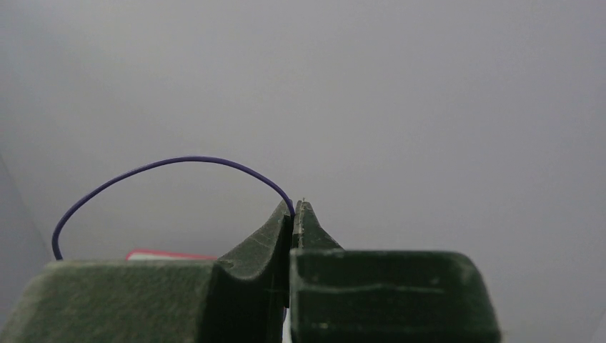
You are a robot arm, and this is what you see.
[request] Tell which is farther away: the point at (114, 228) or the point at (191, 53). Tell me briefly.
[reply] The point at (114, 228), I'd say.
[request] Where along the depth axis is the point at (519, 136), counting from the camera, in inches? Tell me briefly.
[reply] Maybe 18.2 inches.
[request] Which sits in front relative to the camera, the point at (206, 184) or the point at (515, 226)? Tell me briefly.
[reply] That would be the point at (515, 226).
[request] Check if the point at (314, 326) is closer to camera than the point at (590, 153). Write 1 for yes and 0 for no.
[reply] 1
